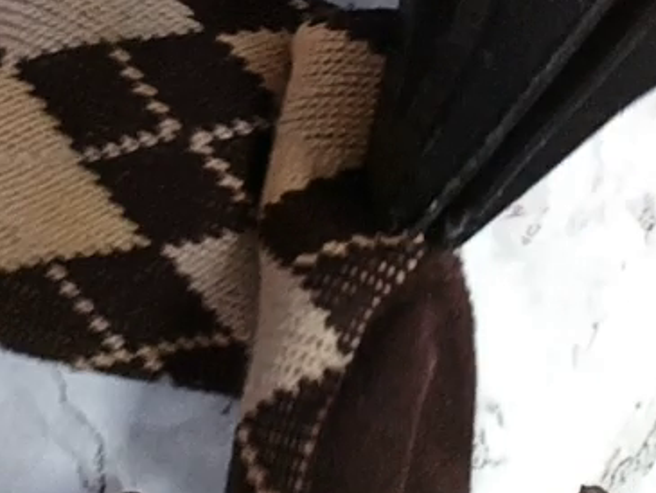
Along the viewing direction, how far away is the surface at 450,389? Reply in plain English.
The depth of the surface at 450,389 is 8.9 cm.
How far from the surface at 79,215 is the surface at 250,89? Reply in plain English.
The estimated distance from the surface at 79,215 to the surface at 250,89 is 3.5 cm.
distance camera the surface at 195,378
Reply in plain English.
The distance between the camera and the surface at 195,378 comes out to 10.2 cm.
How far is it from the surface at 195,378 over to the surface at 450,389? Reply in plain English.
Going straight from the surface at 195,378 to the surface at 450,389 covers 4.3 cm.
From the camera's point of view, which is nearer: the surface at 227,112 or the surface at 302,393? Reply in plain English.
Checking the surface at 227,112 against the surface at 302,393, the one with less depth is the surface at 302,393.
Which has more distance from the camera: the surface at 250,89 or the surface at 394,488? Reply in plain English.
Of the two, the surface at 394,488 and the surface at 250,89, the farther is the surface at 250,89.
